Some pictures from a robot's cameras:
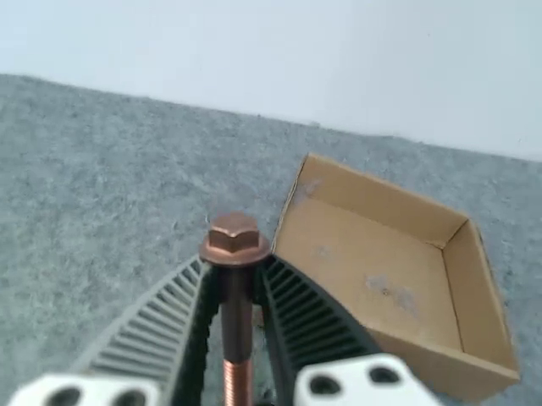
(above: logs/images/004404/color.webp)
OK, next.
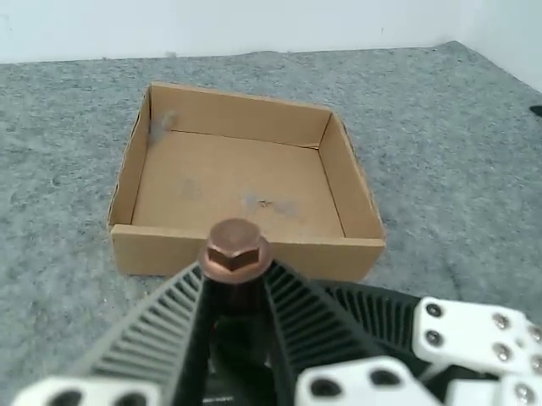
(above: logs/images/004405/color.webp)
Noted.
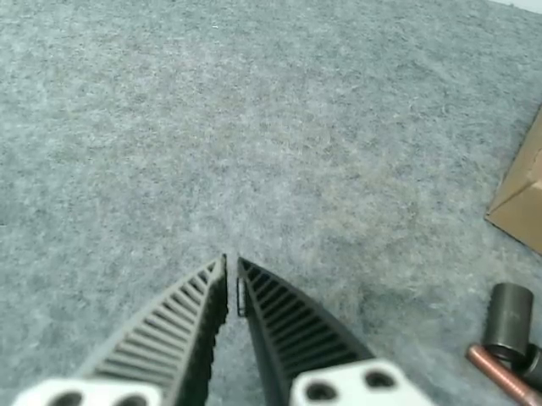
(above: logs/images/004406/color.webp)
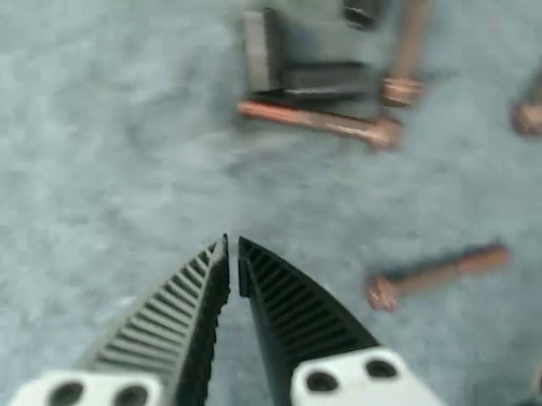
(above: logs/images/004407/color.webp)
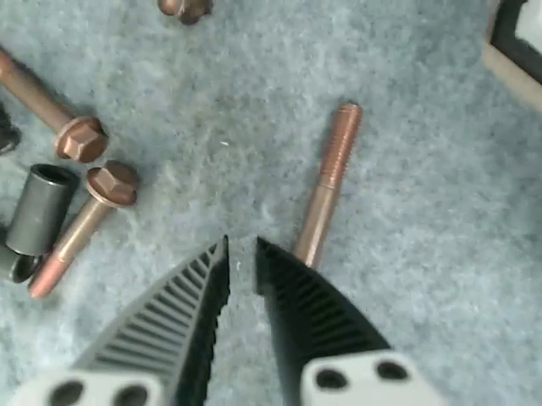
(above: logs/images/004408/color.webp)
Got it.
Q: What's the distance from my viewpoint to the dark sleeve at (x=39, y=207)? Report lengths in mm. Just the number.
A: 153
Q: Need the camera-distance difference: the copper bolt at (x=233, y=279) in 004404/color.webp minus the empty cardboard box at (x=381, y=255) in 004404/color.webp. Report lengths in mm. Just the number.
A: -236
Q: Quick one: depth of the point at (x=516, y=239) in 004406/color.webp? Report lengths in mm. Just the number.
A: 206
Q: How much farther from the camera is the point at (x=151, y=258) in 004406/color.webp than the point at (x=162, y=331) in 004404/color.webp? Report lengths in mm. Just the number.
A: 102
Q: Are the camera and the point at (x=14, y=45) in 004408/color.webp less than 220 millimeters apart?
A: yes
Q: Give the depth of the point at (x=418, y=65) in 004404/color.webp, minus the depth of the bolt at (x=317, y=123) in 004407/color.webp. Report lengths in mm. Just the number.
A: 268
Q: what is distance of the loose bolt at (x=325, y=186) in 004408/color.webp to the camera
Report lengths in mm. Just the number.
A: 141
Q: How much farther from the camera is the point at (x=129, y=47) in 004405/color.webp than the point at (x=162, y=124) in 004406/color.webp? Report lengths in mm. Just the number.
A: 256
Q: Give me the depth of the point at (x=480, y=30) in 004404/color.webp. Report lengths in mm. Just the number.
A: 418
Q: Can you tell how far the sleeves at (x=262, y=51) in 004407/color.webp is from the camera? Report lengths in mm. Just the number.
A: 167
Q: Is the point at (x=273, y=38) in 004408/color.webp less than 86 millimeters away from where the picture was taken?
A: no
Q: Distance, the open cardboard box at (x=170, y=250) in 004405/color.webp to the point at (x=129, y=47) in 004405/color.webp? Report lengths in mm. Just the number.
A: 337
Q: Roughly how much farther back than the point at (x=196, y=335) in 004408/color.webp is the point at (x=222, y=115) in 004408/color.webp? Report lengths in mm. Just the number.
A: 56
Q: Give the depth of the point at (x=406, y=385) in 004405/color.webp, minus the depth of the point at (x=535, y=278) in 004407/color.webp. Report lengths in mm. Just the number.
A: -127
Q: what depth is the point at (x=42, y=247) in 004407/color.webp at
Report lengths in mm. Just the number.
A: 186
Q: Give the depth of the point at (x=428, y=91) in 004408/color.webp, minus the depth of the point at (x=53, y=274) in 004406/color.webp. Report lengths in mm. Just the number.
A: -44
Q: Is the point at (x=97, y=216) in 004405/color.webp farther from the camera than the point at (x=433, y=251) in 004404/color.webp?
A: no
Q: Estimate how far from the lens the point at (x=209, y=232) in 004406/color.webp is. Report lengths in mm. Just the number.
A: 195
